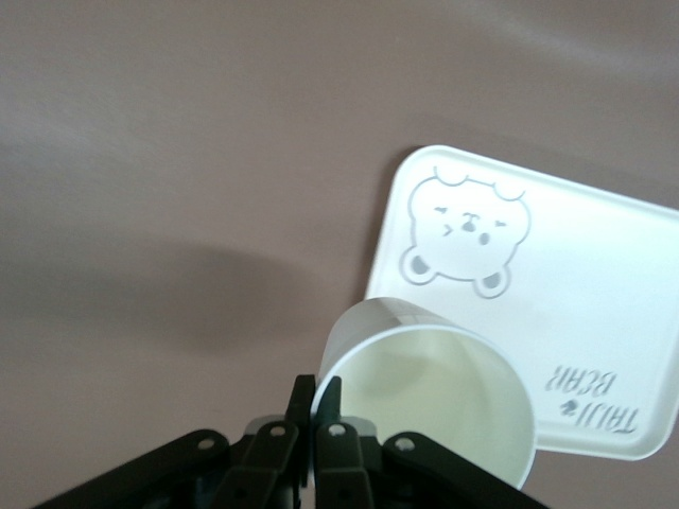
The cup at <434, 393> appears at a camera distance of 201 mm.
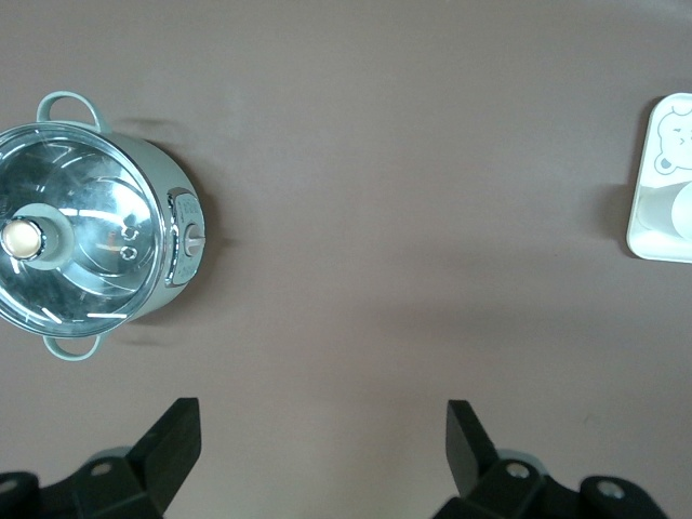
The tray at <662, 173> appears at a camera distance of 564 mm.
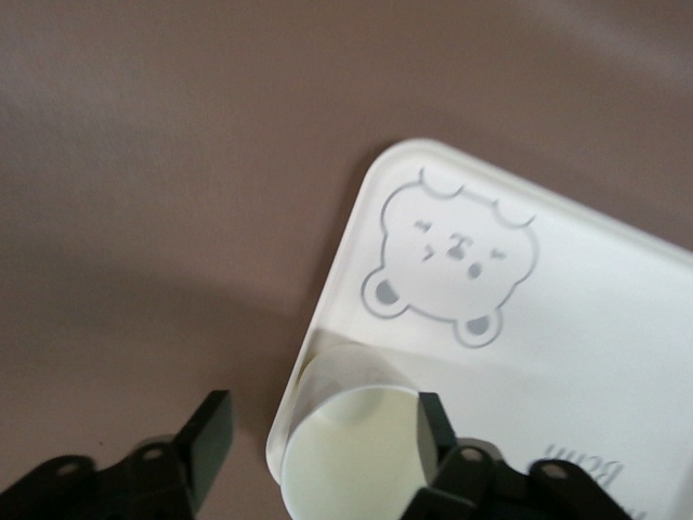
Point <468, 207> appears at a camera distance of 243 mm.
